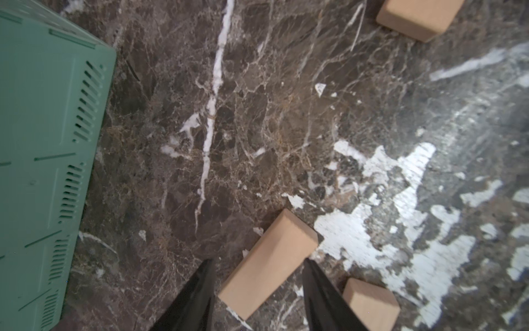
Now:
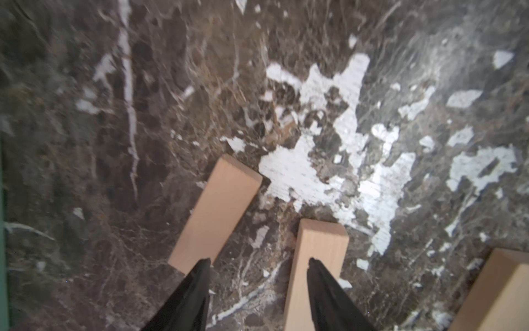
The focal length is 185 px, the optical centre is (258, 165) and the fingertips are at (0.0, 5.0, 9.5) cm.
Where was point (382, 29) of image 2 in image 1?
[451, 126]
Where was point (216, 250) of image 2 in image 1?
[266, 294]
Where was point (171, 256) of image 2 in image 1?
[222, 292]
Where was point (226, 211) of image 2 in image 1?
[282, 262]
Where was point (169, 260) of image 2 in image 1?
[220, 294]
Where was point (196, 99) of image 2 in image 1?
[265, 158]
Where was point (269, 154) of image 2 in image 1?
[326, 214]
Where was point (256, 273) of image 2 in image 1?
[296, 319]
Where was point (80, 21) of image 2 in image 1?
[178, 86]
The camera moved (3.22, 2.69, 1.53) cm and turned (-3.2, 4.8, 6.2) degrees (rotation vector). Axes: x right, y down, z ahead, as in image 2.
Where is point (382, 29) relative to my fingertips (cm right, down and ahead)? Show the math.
Match in image 1: (451, 126)
Lens distortion: small, but non-square pixels can throw off triangulation
Depth by eye ≈ 9.4 cm
Right of the camera ≈ 6.3 cm
Down from the camera ≈ -6.5 cm
Offset = (right, down, depth) - fingertips = (6.3, -6.5, 9.4) - (0.0, 5.0, 9.5) = (6.3, -11.5, -0.1) cm
Between the fingers? no
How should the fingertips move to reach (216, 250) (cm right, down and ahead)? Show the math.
Match in image 1: (266, 294)
Lens distortion: small
Without the rotation = (266, 294) rotated by (3.2, -4.8, -6.2) degrees = (263, 278)
Parallax in x = 263 - 216 = 47 px
Pixels from centre = 263 - 258 = 5 px
Depth = (focal length · move right - pixels from centre · move ahead) / parallax = (185 · 3.22 - 5 · 1.53) / 47 = (595.7 - 7.65) / 47 = 588.05 / 47 = 12.5 cm
Right of the camera ≈ -2.8 cm
Down from the camera ≈ 5.3 cm
Offset = (right, down, depth) - fingertips = (-2.8, 5.3, 12.5) - (0.0, 5.0, 9.5) = (-2.8, 0.3, 3.0) cm
Between the fingers? no
